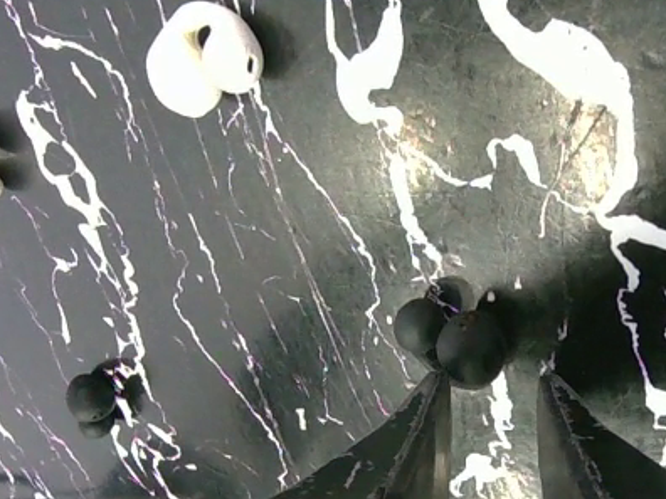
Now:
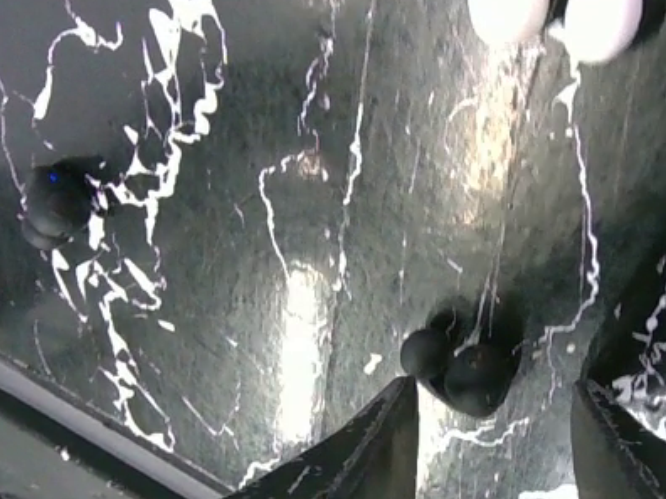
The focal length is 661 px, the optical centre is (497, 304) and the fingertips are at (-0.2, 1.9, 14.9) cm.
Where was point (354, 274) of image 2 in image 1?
[252, 346]
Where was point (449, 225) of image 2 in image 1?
[273, 268]
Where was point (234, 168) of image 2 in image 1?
[162, 309]
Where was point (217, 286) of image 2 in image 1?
[199, 412]
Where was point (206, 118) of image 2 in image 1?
[132, 281]
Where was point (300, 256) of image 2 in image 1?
[222, 354]
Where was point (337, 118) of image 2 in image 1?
[184, 231]
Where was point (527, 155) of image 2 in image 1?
[276, 183]
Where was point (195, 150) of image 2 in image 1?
[139, 309]
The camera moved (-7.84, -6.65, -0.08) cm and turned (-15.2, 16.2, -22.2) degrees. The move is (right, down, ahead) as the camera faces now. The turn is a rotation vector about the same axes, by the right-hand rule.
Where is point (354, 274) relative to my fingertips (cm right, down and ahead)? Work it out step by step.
In image 1: (252, 346)
Lens distortion: small
Without the rotation = (252, 346) rotated by (15.2, -16.2, 22.2) degrees = (35, 5)
Shift in x = 35 - 354 = -319 px
Pixels from centre = 35 - 497 = -462 px
Depth = (focal length · move right - pixels from centre · move ahead) / shift = (661 · (-7.84) - (-462) · (-0.08)) / (-319) = (-5182.24 - 36.96) / (-319) = -5219.2 / (-319) = 16.4 cm
Right of the camera = (x - centre x) · depth / focal length = (354 - 497) · 16.4 / 661 = -3.5 cm
Down from the camera = (y - centre y) · depth / focal length = (274 - 304) · 16.4 / 661 = -0.7 cm
Offset = (right, down, depth) - fingertips = (-3.5, -0.7, 16.4) - (-0.2, 1.9, 14.9) = (-3.3, -2.6, 1.5) cm
Between the fingers? no
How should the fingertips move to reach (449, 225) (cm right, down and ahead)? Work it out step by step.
In image 1: (273, 268)
Lens distortion: small
Without the rotation = (273, 268) rotated by (15.2, -16.2, 22.2) degrees = (90, -78)
Shift in x = 90 - 449 = -359 px
Pixels from centre = 90 - 497 = -407 px
Depth = (focal length · move right - pixels from centre · move ahead) / shift = (661 · (-7.84) - (-407) · (-0.08)) / (-359) = (-5182.24 - 32.56) / (-359) = -5214.8 / (-359) = 14.5 cm
Right of the camera = (x - centre x) · depth / focal length = (449 - 497) · 14.5 / 661 = -1.1 cm
Down from the camera = (y - centre y) · depth / focal length = (225 - 304) · 14.5 / 661 = -1.7 cm
Offset = (right, down, depth) - fingertips = (-1.1, -1.7, 14.5) - (-0.2, 1.9, 14.9) = (-0.9, -3.6, -0.4) cm
Between the fingers? no
